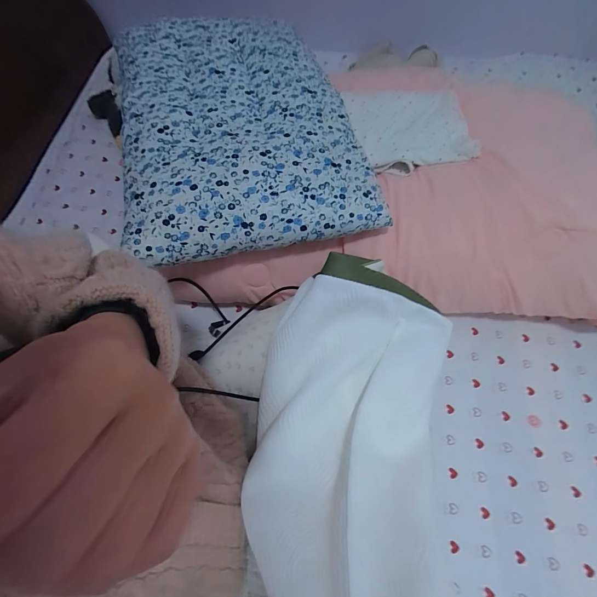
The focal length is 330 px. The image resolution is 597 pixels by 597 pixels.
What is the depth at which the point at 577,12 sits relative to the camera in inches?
35.42

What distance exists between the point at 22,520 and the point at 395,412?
0.411m

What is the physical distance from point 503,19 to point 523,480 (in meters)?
1.142

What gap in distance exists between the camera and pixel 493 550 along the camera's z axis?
1.568ft

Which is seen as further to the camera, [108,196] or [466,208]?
[108,196]

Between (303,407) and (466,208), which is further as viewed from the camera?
(466,208)

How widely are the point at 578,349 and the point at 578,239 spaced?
0.241 meters

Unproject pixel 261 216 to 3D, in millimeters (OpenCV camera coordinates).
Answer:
(-50, -111, 442)

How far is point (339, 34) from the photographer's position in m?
0.788

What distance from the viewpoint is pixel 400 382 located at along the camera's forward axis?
0.437 m

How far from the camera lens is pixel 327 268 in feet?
1.330

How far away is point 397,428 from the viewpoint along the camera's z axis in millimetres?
418

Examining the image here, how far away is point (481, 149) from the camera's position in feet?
1.790

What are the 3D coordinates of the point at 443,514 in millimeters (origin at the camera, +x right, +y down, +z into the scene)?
(220, 328, 498)

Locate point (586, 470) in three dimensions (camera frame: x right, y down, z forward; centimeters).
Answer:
(45.1, 27.0, 51.3)

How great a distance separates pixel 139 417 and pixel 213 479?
0.981 feet

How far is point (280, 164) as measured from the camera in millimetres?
456

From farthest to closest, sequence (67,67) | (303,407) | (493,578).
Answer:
(67,67) → (493,578) → (303,407)

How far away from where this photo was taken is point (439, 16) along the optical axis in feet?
2.760

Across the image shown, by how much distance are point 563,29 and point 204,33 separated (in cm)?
103.6

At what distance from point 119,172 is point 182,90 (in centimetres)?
33.6

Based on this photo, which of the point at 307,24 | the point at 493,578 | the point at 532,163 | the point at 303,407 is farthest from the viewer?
the point at 307,24

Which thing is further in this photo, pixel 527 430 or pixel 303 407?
pixel 527 430
